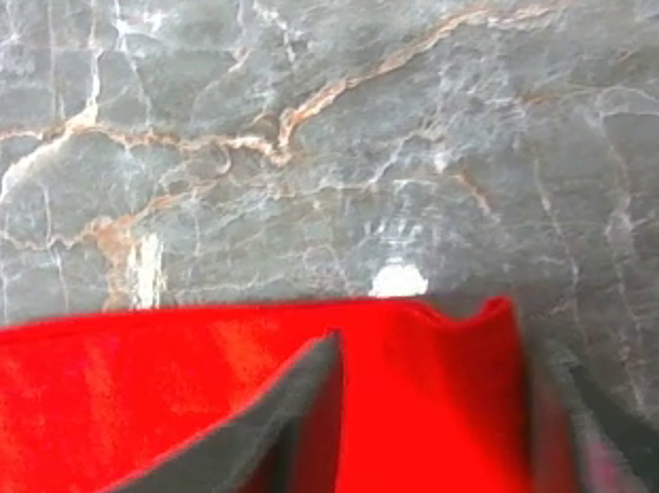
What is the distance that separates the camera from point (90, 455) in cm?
19.6

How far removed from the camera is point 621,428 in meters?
0.096

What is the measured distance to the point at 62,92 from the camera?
7.57 inches

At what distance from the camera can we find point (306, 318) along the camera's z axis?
0.554ft

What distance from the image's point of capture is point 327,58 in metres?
0.163

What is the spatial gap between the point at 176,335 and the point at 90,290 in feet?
0.083

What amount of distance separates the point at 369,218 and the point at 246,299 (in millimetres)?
33

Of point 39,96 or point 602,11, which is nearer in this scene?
point 602,11

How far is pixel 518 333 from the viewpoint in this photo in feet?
0.495

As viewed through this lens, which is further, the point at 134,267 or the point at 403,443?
the point at 134,267

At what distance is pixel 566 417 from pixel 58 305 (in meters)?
0.133

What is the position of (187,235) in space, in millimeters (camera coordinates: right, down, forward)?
(-29, -2, 181)

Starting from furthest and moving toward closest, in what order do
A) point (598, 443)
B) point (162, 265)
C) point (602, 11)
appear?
point (162, 265) > point (602, 11) > point (598, 443)

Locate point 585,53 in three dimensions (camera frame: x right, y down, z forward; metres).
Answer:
(0.045, -0.034, 0.141)

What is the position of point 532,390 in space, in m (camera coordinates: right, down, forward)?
(0.035, 0.025, 0.139)

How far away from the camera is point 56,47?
0.630 ft

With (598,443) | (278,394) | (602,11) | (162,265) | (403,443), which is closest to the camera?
(598,443)

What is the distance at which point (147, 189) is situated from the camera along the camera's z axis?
0.185m

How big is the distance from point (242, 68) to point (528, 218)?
66mm

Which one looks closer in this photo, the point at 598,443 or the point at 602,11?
the point at 598,443

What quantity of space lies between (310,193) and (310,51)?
2.8 centimetres

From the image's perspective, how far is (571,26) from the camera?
14.2 cm

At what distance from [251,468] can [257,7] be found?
0.349 feet
